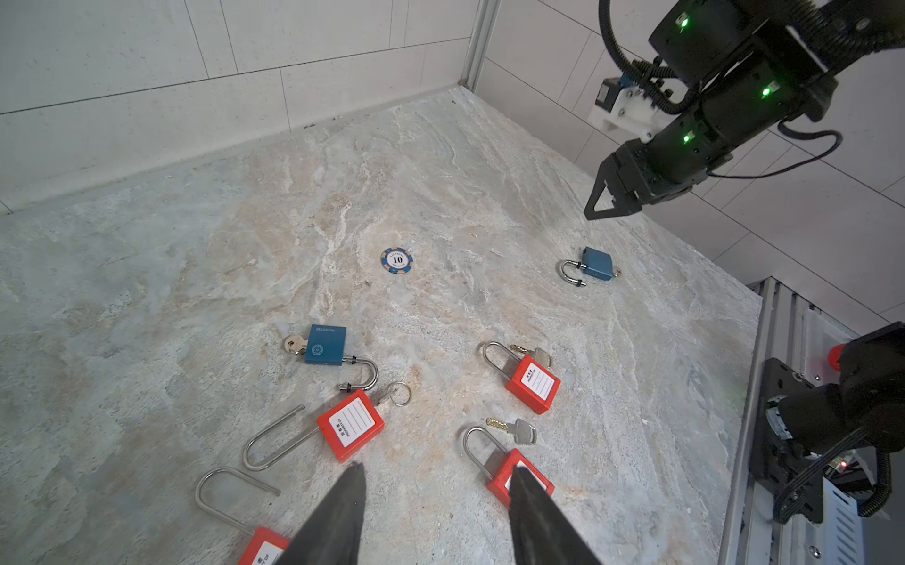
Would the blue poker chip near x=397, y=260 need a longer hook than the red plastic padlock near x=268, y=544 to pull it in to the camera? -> Yes
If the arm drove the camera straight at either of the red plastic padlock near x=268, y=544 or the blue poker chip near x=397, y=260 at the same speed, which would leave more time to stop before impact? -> The blue poker chip
